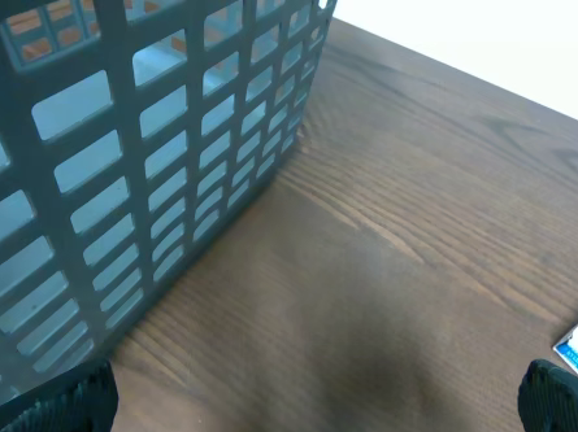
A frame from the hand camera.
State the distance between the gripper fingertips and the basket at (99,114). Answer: 10.4 cm.
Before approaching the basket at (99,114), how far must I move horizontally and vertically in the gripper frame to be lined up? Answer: Left by 6.7 cm, then up by 4.8 cm.
